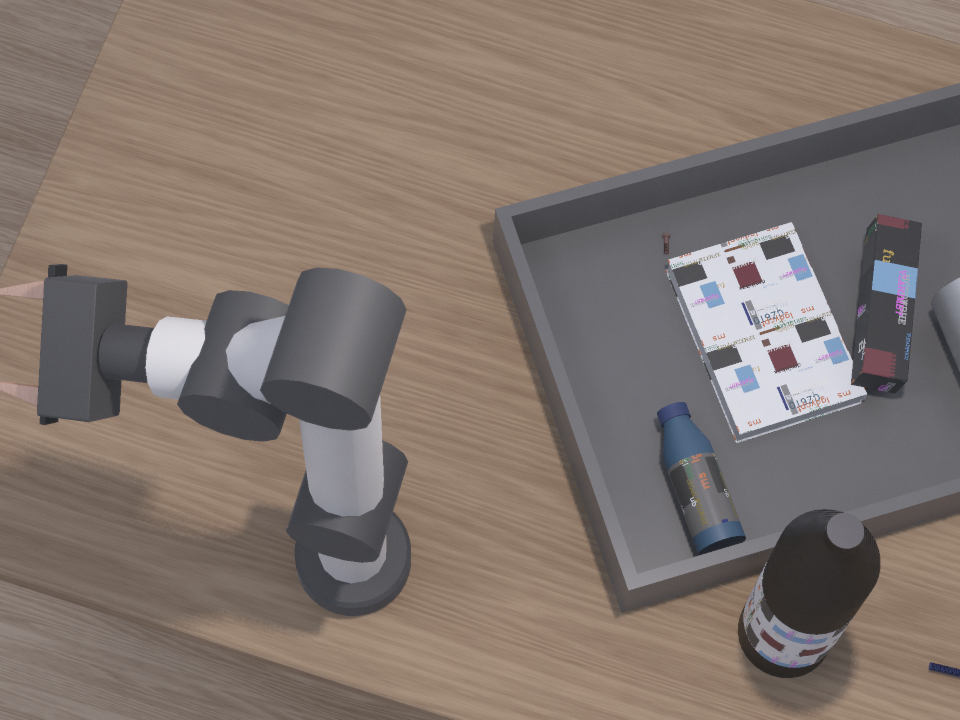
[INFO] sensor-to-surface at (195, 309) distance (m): 2.13
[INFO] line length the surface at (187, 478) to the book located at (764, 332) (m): 0.57
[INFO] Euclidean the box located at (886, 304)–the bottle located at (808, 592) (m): 0.40
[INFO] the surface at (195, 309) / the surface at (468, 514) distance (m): 0.34
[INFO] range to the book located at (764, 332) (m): 2.10
